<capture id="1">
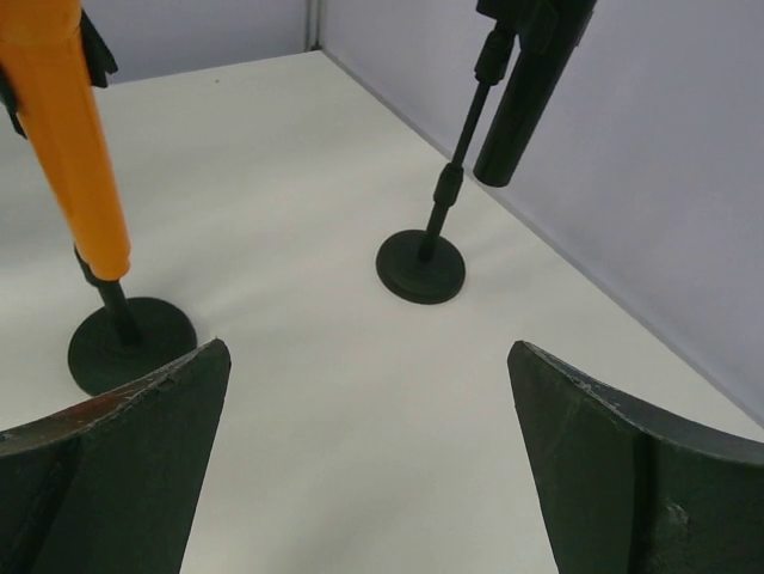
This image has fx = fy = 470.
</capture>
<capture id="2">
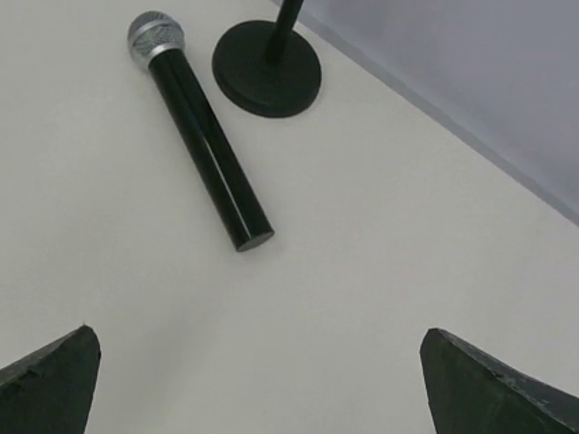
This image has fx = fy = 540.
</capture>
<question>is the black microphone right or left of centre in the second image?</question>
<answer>left</answer>
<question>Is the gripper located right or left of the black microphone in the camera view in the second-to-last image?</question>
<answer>left</answer>
